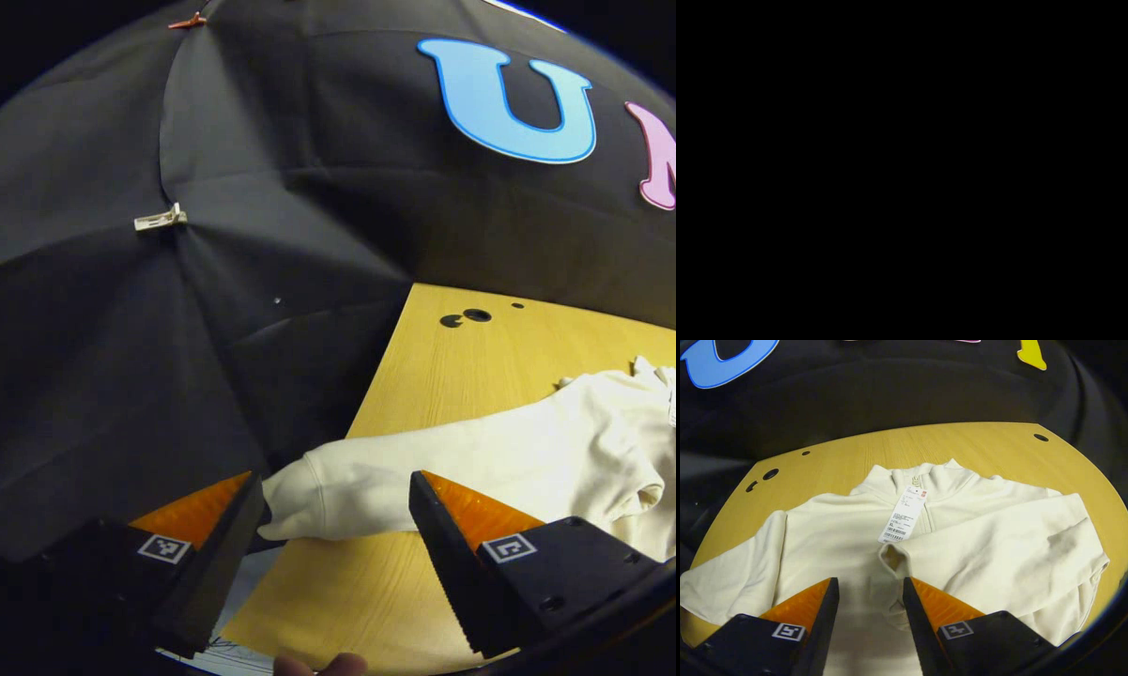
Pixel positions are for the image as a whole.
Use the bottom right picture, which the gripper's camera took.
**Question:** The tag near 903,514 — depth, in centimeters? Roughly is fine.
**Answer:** Close to 27 centimeters.

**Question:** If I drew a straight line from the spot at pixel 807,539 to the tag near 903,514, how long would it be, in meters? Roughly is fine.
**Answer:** About 0.15 meters, straight-line.

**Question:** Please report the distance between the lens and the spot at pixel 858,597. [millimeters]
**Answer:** Depth: 183 millimeters.

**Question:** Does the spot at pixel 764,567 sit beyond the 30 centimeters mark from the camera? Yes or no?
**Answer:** No

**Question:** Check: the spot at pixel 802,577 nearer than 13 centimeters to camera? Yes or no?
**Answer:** No

